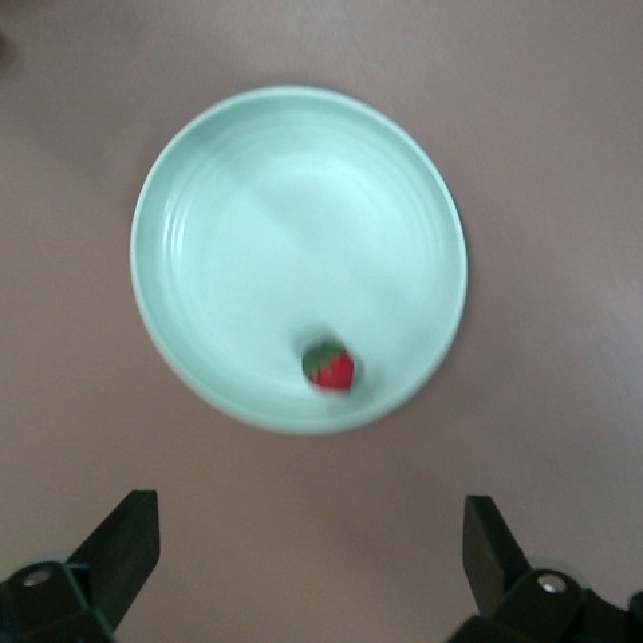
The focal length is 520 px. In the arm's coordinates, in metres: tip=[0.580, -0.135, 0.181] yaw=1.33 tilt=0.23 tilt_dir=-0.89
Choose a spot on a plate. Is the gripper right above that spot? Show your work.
Plate: at (273, 228)
Spot straight below the gripper: (365, 353)
Error right in the picture: about -0.056 m
Error up in the picture: about 0.078 m
Picture right, in the arm's axes = (cos(yaw), sin(yaw)) = (cos(1.33), sin(1.33)) = (0.238, 0.971)
Picture up, in the arm's axes = (-sin(yaw), cos(yaw)) = (-0.971, 0.238)
Move = error right * picture right + error up * picture up = -0.056 * (0.238, 0.971) + 0.078 * (-0.971, 0.238) = (-0.089, -0.036) m
Goal = tip + move = (0.580, -0.135) + (-0.089, -0.036) = (0.491, -0.171) m
Distance to move = sqrt((-0.089)^2 + (-0.036)^2) = 0.096 m
Lined up (within 0.02 m)? 0.096 >= 0.02, so no
